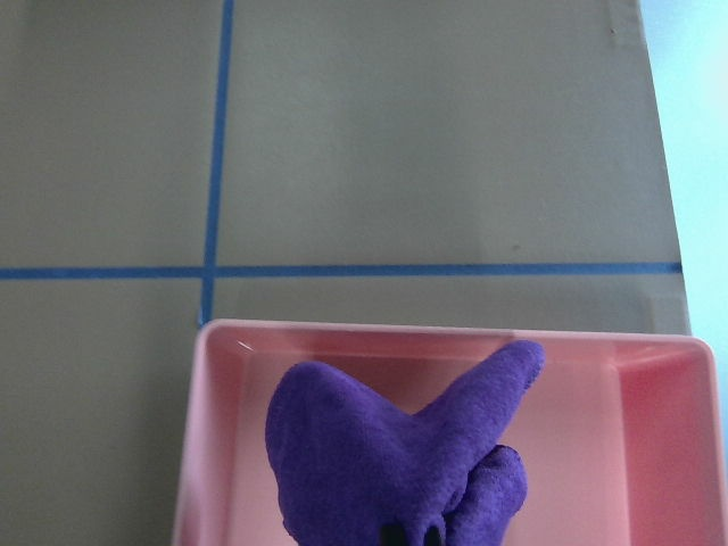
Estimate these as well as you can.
Query: I'd like to know the distance between the spot at pixel <679, 425> and the spot at pixel <676, 315>. (Unit: inches)
Result: 4.5
Query: Say how far the spot at pixel <611, 283> is from the spot at pixel <109, 465>. (Unit: inches)
Result: 16.9
Query: Determine the distance from the spot at pixel <261, 527> to the spot at pixel <264, 174>. (Unit: inches)
Result: 11.1
Query: Less than 38 inches from the camera: is that where the spot at pixel <676, 315> is?
Result: Yep.
